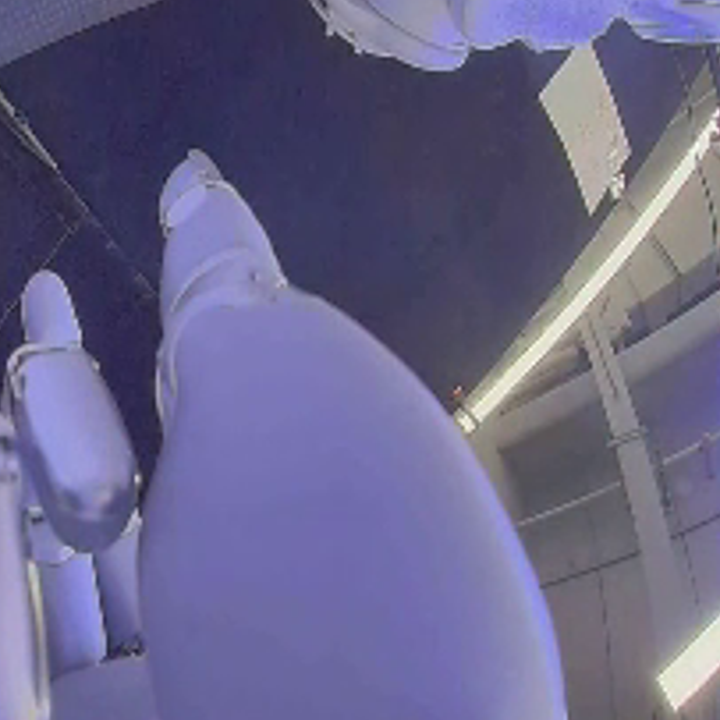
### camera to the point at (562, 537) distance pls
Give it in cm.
287.7 centimetres.

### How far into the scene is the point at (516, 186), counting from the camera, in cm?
116.1 centimetres.

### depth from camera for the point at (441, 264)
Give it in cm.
117.5 centimetres.

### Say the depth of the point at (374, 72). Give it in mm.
985 millimetres.

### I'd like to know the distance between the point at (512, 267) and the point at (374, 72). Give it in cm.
52.1 centimetres.

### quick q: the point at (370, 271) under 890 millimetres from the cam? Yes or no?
No.

